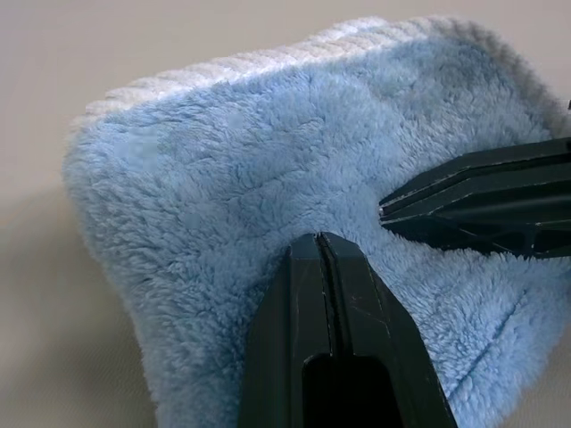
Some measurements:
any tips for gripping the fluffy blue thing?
pinch a fold of it gently

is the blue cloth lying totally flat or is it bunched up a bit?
bunched up a bit

From this vantage point, how far off is the spot at pixel (289,254)? No need to be exact.
About 8 cm.

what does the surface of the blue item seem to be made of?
soft, fluffy fabric

What is the distance between the camera and the spot at pixel (401,127)? No need to be exact.
About 13 cm.

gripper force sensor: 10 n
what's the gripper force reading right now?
10 n

Which has more distance from the camera: the spot at pixel (158,119) or the spot at pixel (387,95)?
The spot at pixel (387,95).

